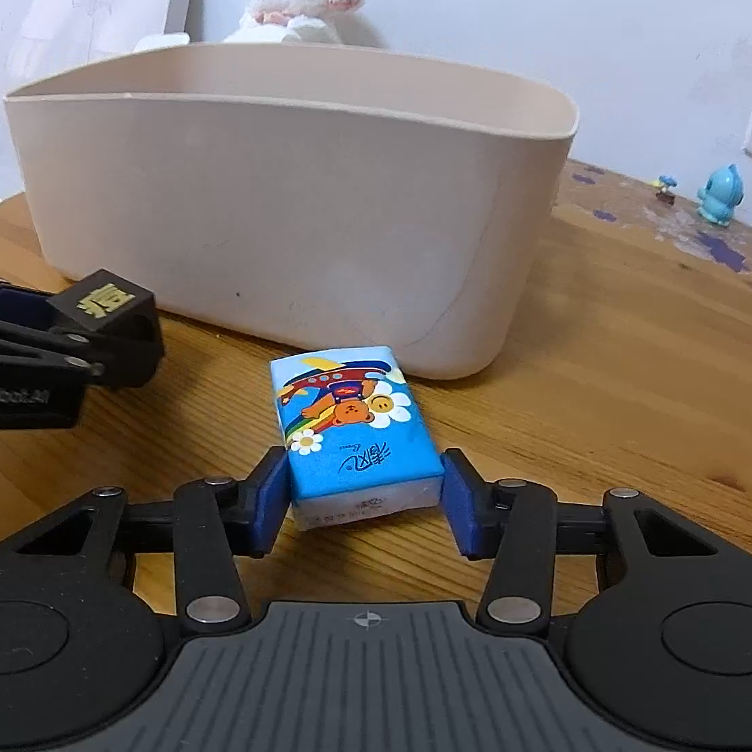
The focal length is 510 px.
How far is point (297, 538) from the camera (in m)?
0.166
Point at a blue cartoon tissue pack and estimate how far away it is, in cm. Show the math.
Pixel: (364, 457)
Opposite edges: (286, 444), (423, 421)
Span in pixels = sqrt((423 - 286)^2 + (444 - 421)^2) = 139 px
True span ≈ 4.0 cm
Depth = focal length * true span / span in pixels = 510 * 4.0 / 139 = 14.7 cm
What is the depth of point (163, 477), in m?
0.180
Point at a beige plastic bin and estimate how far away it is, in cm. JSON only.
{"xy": [300, 195], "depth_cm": 17.5}
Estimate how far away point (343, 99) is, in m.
0.335
